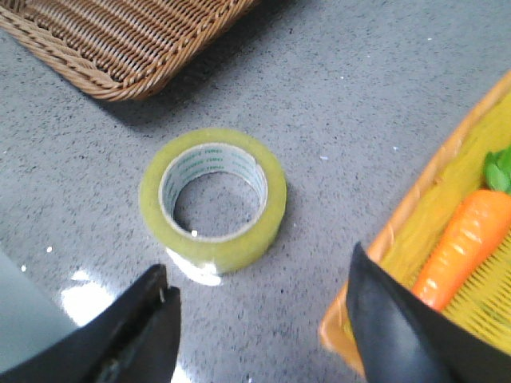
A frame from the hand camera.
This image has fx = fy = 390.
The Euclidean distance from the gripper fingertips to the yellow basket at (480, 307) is 26.2 cm.
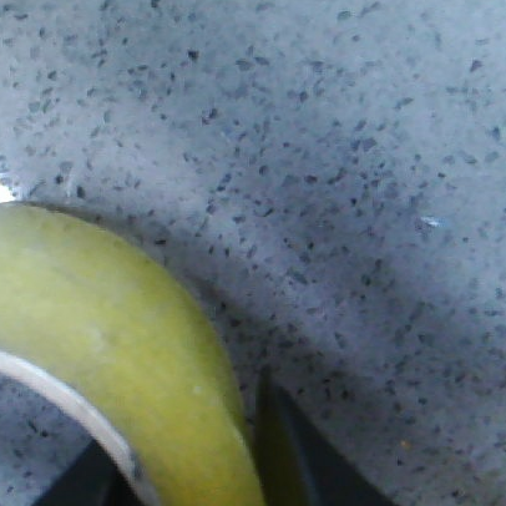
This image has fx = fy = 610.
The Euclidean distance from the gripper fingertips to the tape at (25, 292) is 5.1 cm.
